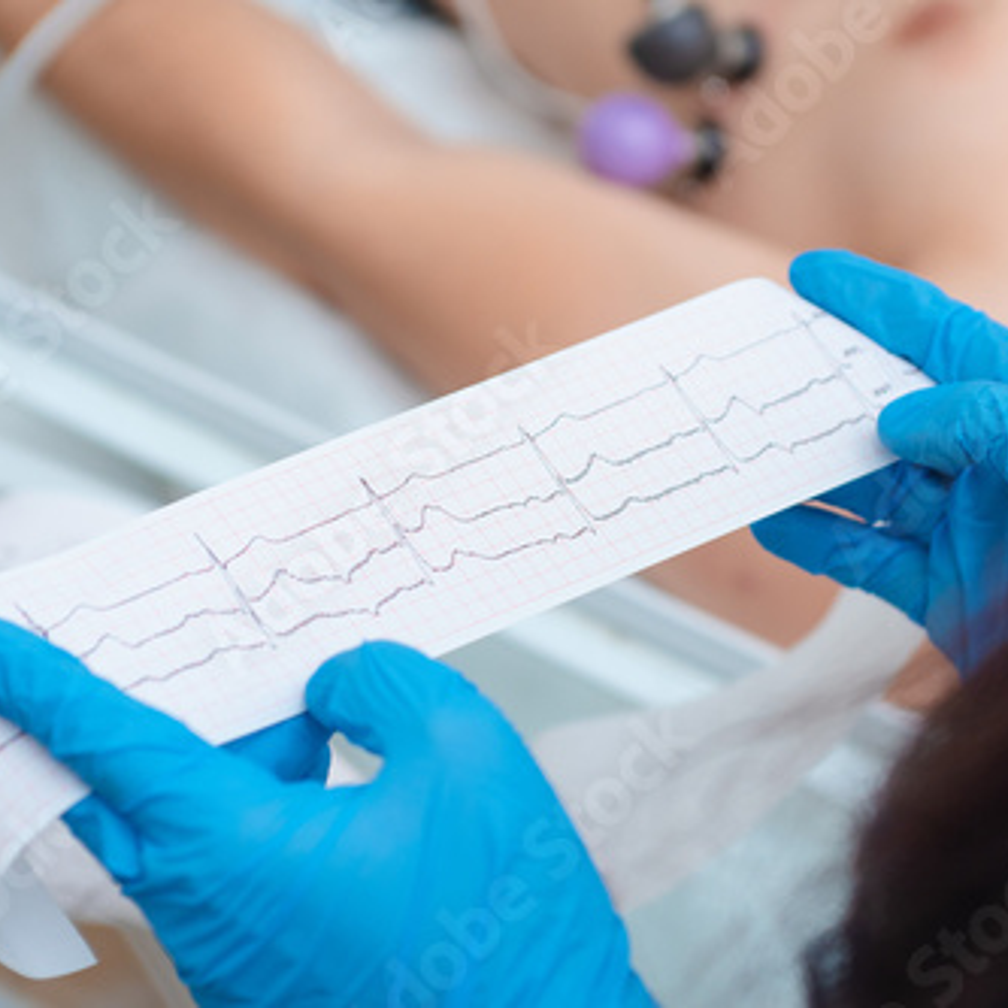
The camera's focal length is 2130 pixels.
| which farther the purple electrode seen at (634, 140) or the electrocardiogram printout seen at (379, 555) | purple electrode |
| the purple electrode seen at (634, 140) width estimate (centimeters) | 3.3 |
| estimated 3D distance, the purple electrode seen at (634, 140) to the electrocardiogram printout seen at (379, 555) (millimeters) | 369 |
